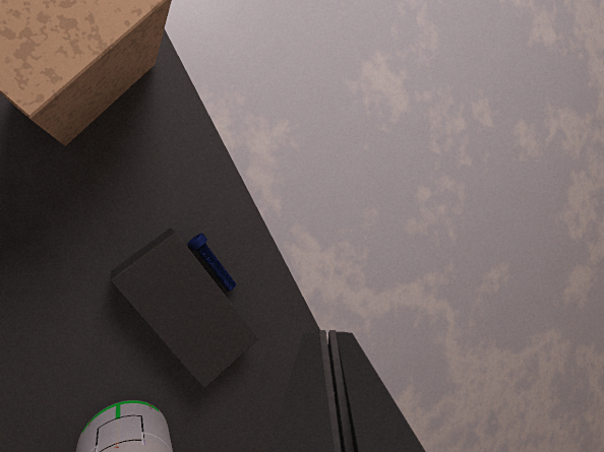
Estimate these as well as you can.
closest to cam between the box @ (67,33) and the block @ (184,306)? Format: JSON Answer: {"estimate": "box"}
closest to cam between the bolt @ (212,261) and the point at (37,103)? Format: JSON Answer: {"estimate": "point at (37,103)"}
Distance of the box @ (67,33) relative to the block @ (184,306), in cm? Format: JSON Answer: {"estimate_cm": 15.1}
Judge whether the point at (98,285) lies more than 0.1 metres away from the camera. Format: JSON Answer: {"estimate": true}
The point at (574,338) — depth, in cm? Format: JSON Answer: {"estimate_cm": 44.1}
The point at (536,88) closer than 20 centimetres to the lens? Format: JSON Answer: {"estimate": false}
